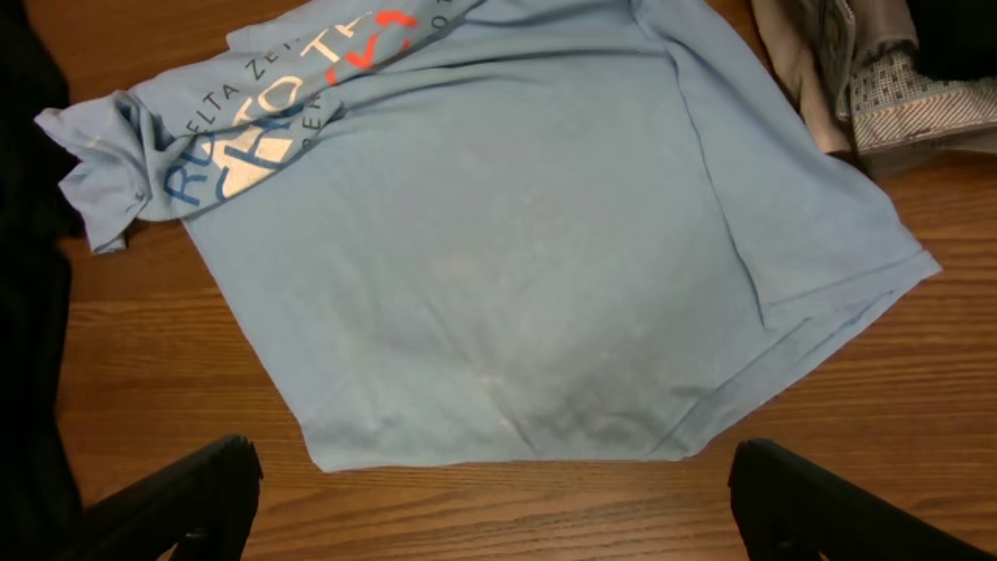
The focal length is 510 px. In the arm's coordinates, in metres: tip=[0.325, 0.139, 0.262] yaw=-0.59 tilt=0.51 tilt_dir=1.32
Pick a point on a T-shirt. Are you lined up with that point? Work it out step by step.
T-shirt: at (549, 250)
Spot straight below the gripper: (565, 347)
Error right in the image ≈ -0.011 m
Error up in the image ≈ 0.071 m
Image right, in the arm's axes = (cos(yaw), sin(yaw)) = (cos(-0.59), sin(-0.59)) = (0.831, -0.556)
Image up, in the arm's axes = (-sin(yaw), cos(yaw)) = (0.556, 0.831)
Move = error right × image right + error up × image up = -0.011 × (0.831, -0.556) + 0.071 × (0.556, 0.831) = (0.030, 0.065) m
Goal = tip + move = (0.325, 0.139) + (0.030, 0.065) = (0.355, 0.204) m
Length of the move = √(0.030² + 0.065²) = 0.072 m
Lined up (within 0.02 m)? 0.072 ≥ 0.02, so no
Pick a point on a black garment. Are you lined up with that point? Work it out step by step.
Black garment: at (946, 59)
Spot straight below the gripper: (565, 347)
Error right in the image ≈ 0.181 m
Error up in the image ≈ 0.144 m
Image right, in the arm's axes = (cos(yaw), sin(yaw)) = (cos(-0.59), sin(-0.59)) = (0.831, -0.556)
Image up, in the arm's axes = (-sin(yaw), cos(yaw)) = (0.556, 0.831)
Move = error right × image right + error up × image up = 0.181 × (0.831, -0.556) + 0.144 × (0.556, 0.831) = (0.230, 0.019) m
Goal = tip + move = (0.325, 0.139) + (0.230, 0.019) = (0.555, 0.158) m
Length of the move = √(0.230² + 0.019²) = 0.231 m
Lined up (within 0.02 m)? 0.231 ≥ 0.02, so no
